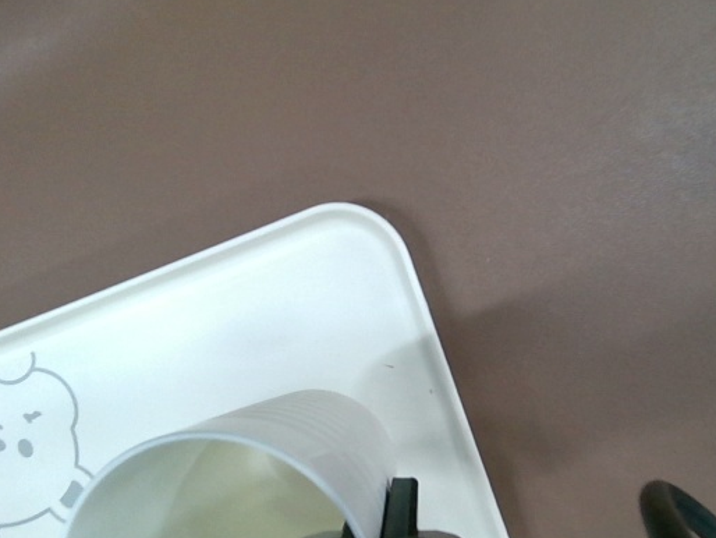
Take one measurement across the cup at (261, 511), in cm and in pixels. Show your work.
Real span ~ 7.3 cm
Endpoints: (75, 510), (382, 513)
Apparent span = sqrt((382 - 75)**2 + (513 - 510)**2) = 307 px
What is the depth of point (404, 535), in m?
0.126
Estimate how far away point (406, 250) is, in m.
0.232
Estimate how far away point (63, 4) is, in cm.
25.6
